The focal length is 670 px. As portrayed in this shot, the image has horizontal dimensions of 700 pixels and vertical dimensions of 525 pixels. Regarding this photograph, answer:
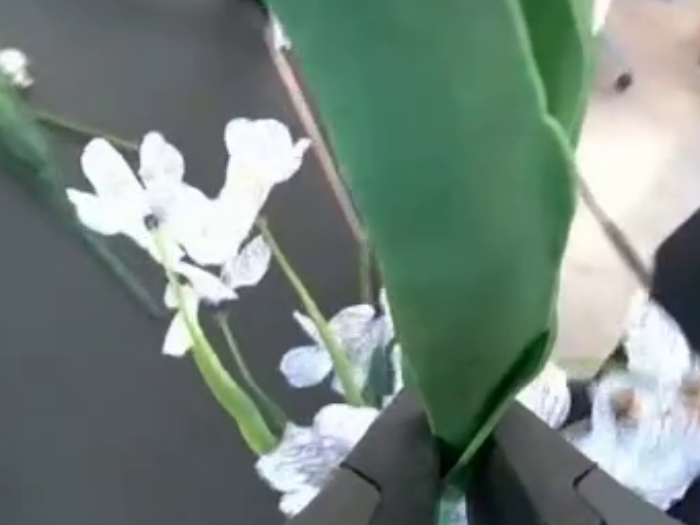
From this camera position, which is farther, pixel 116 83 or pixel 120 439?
pixel 116 83

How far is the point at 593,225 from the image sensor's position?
228.3cm

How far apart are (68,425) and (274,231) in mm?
227

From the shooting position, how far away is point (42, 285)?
1.510 ft

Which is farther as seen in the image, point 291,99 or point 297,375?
point 291,99

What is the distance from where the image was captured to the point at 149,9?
2.338ft

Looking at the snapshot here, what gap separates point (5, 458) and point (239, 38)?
50.1 centimetres

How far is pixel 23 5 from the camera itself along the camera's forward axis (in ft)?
2.133

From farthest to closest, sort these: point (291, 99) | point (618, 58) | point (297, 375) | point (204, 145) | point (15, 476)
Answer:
1. point (618, 58)
2. point (291, 99)
3. point (204, 145)
4. point (297, 375)
5. point (15, 476)

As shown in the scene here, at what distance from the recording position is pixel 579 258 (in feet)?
7.013

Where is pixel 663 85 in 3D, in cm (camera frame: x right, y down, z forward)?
(154.5, -87.0, 323.8)

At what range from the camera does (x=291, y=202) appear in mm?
591

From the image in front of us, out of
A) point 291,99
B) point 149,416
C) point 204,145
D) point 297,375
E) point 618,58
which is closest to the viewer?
point 149,416

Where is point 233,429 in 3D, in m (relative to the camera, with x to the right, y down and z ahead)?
(-0.075, 0.109, 0.433)

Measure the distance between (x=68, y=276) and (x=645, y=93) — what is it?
317.5 cm

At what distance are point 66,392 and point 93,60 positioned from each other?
1.130 ft

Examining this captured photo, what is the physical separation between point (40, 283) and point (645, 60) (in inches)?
137.74

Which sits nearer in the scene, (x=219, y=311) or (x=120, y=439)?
(x=120, y=439)

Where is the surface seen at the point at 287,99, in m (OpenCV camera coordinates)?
(-0.062, -0.163, 0.687)

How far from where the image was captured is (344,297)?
53.8 cm

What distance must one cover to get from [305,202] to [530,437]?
525mm

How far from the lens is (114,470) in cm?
39.1

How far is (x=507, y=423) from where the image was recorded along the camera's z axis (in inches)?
3.35
